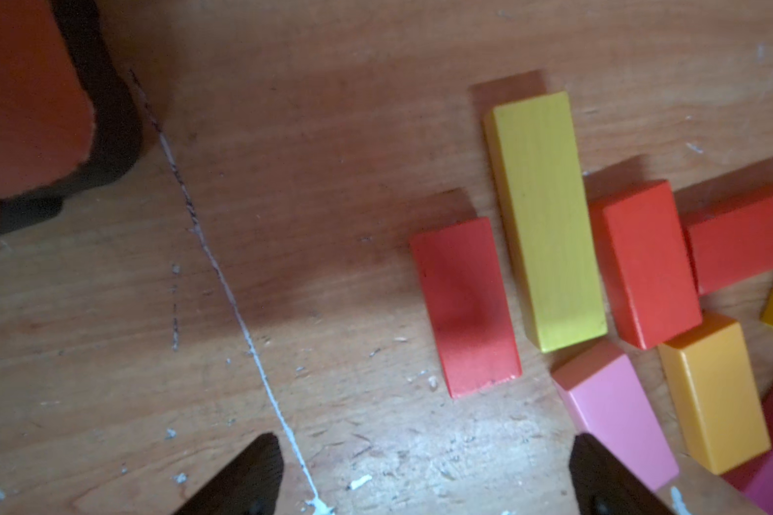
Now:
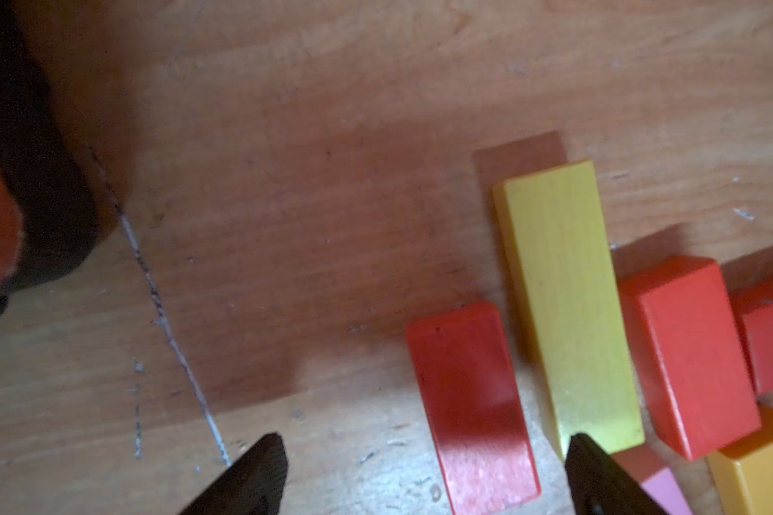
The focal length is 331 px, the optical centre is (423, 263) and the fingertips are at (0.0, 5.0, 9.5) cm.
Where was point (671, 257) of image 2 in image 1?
[633, 183]
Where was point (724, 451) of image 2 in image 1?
[671, 343]
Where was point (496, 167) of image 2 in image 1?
[487, 100]
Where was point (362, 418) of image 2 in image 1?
[370, 318]
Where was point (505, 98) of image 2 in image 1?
[495, 39]
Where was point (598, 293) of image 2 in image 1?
[570, 204]
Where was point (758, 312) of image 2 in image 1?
[702, 224]
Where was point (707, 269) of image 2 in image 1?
[661, 186]
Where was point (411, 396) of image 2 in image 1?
[413, 299]
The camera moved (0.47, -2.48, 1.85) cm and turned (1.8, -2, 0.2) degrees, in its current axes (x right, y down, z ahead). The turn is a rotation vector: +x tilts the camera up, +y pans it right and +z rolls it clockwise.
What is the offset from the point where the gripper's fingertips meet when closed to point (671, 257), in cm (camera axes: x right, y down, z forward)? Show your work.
Match in image 1: (633, 183)
Lens distortion: small, but non-square pixels can throw off triangulation
Depth by eye ≈ 11.5 cm
Right of the camera = (x - centre x) · depth / focal length = (671 - 423) · 11.5 / 331 = 8.6 cm
Down from the camera = (y - centre y) · depth / focal length = (257 - 263) · 11.5 / 331 = -0.2 cm
From the fingertips = (right, down, depth) - fingertips = (8.6, -0.2, 11.5) - (0.0, 5.0, 9.5) = (8.6, -5.2, 2.0) cm
Would closing now pinch that exact spot? no
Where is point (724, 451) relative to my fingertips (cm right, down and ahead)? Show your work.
Match in image 1: (671, 343)
Lens distortion: small
Without the rotation = (671, 343) rotated by (-1.8, 2, -0.2) degrees = (692, 356)
Parallax in y = 356 - 451 = -95 px
Pixels from centre = 356 - 263 = 93 px
Depth = (focal length · move down - pixels from centre · move ahead) / parallax = (331 · (-2.48) - 93 · 1.85) / (-95) = (-820.88 - 172.05) / (-95) = -992.93 / (-95) = 10.5 cm
Right of the camera ≈ 9.5 cm
Down from the camera ≈ 5.6 cm
From the fingertips = (right, down, depth) - fingertips = (9.5, 5.6, 10.5) - (0.0, 5.0, 9.5) = (9.5, 0.6, 1.0) cm
Would closing now pinch that exact spot? no
